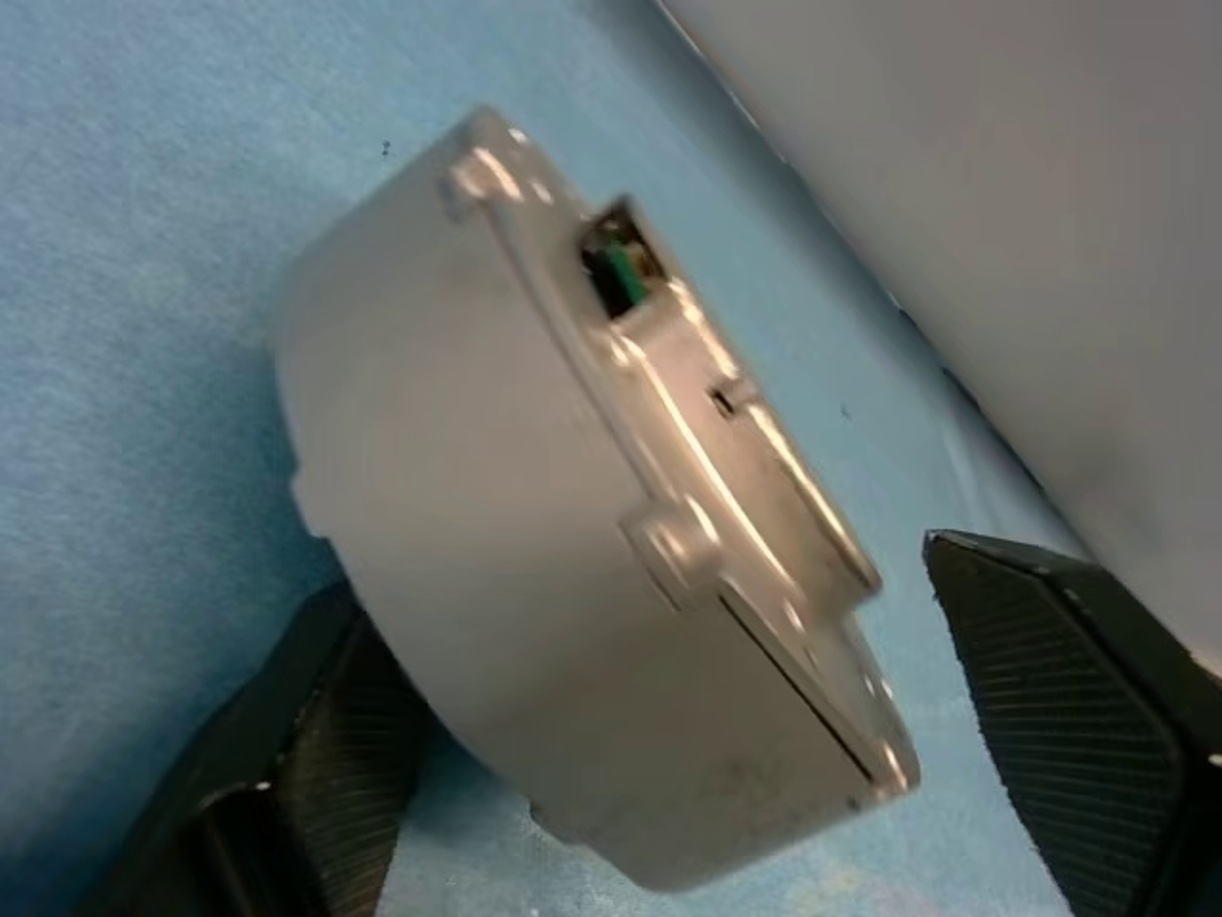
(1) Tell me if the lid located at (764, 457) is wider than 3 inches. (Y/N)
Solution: N
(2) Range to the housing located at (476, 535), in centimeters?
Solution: 6.9 centimeters
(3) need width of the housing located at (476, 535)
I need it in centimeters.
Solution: 4.6 centimeters
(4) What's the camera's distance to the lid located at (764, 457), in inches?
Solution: 3.1 inches
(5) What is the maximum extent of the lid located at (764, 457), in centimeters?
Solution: 8.5 centimeters
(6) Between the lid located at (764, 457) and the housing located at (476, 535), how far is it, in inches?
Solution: 1.2 inches
